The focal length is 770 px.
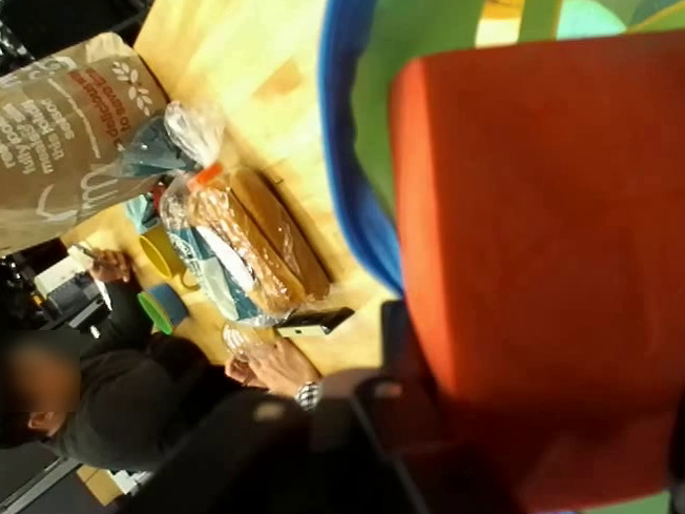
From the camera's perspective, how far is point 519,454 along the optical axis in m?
0.122

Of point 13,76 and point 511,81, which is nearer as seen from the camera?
point 511,81

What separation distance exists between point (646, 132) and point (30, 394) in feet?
6.451

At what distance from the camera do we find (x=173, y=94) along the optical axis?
104.7 cm

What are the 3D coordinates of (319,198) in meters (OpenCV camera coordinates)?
(-0.025, -0.067, 0.887)

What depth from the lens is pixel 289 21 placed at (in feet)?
2.319

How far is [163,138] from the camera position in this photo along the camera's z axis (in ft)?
3.346

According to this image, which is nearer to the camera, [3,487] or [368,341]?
[368,341]

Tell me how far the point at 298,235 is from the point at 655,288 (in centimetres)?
87.0

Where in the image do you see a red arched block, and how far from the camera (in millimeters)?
(596,175), 115 millimeters

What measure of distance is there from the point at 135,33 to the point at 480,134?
3671 millimetres

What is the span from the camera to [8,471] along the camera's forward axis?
9.864ft

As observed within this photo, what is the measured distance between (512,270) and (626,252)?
0.018m

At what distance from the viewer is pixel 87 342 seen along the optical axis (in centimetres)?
226.2

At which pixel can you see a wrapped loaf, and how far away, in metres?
(258, 241), 0.958 metres

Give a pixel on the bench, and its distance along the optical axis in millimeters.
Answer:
(237,17), 782 millimeters

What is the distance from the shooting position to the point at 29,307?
3122mm

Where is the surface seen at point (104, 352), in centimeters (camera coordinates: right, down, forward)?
(-65.7, 26.5, 216.2)

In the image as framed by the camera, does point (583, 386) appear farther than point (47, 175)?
No

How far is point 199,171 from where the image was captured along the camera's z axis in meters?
1.058
